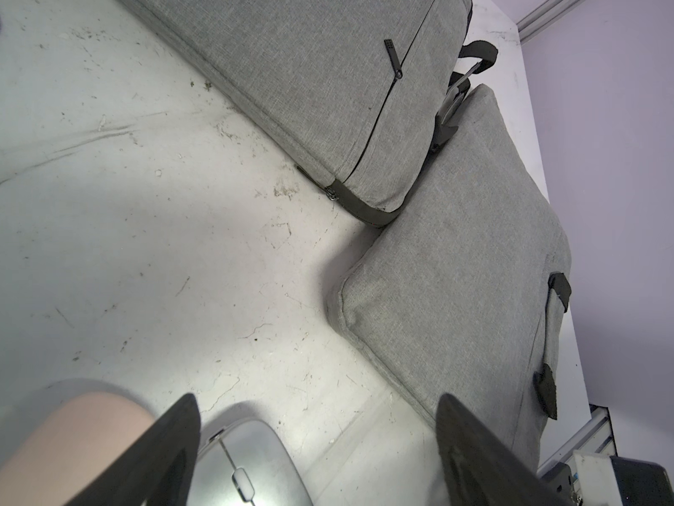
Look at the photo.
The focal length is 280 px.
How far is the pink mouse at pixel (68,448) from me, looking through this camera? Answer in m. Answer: Roughly 0.117 metres.
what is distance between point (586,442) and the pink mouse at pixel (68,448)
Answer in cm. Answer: Approximately 63.7 centimetres.
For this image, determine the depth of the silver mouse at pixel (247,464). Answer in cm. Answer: Roughly 16.1 centimetres.
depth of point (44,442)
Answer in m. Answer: 0.115 metres or so.
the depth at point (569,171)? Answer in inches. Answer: About 22.4 inches.
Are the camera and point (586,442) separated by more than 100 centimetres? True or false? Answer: False
